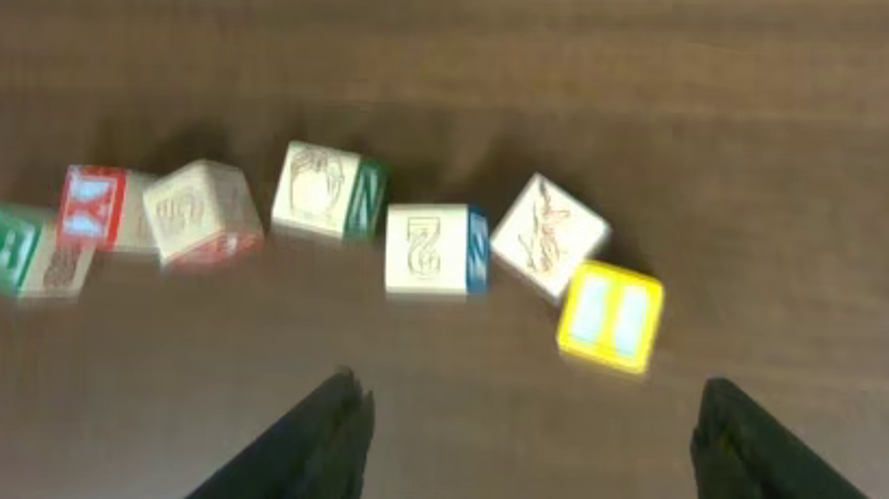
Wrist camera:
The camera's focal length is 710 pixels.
Input: Determine whether the gripper lies to the right or left of the yellow cube at [612, 309] in image coordinates.
Output: left
Input: Say the robot moves its gripper 29 cm forward in the direction it's pointing. Would the fingertips end up short of where they'd be level with the pale block at [549, 235]?
Output: no
Input: From the yellow cube at [612, 309], in which camera directions and by how much does the pale block at [549, 235] lie? Left/right, up/down, forward/back please.
Output: left 2.0 cm, up 2.3 cm, forward 0.9 cm
